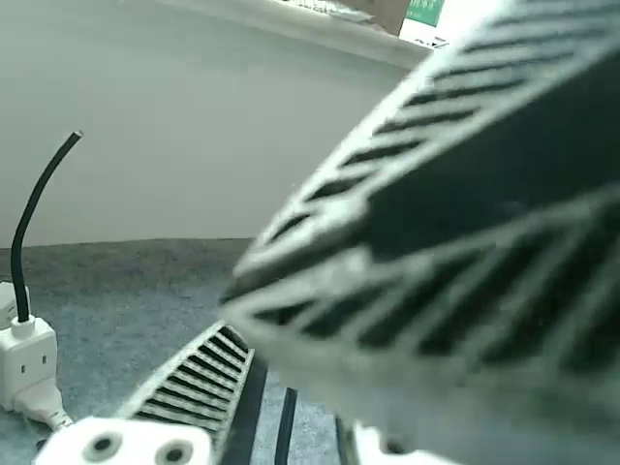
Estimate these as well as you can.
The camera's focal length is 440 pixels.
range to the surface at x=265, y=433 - 28.8 centimetres.
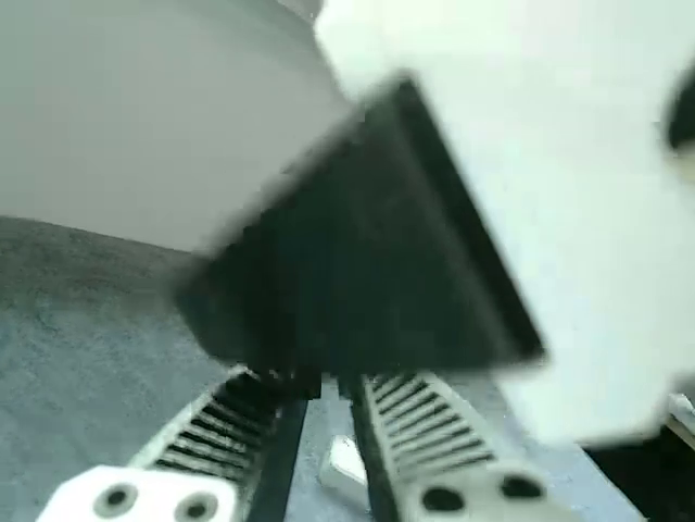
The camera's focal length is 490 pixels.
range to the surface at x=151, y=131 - 39.1 centimetres.
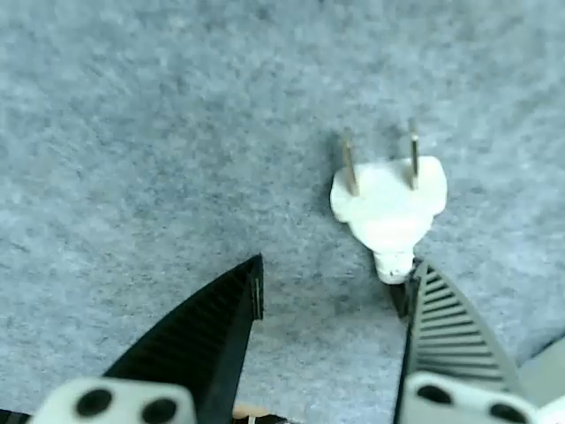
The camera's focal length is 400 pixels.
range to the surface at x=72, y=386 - 7.4 centimetres.
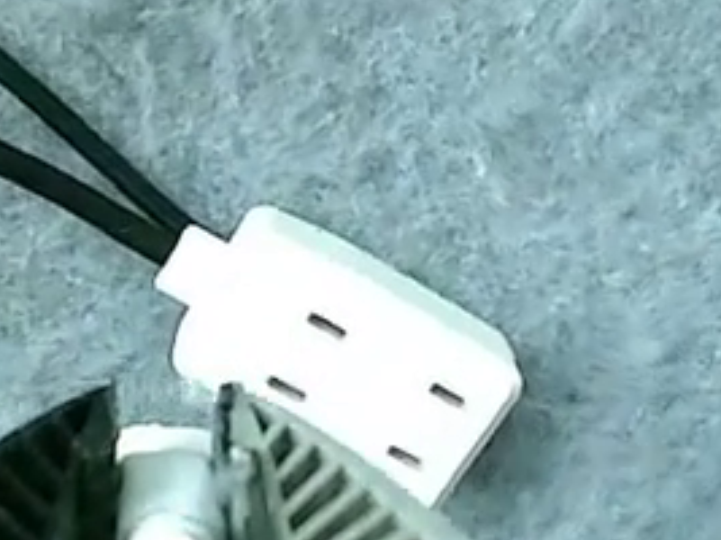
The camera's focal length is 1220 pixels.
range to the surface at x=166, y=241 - 20.1 centimetres.
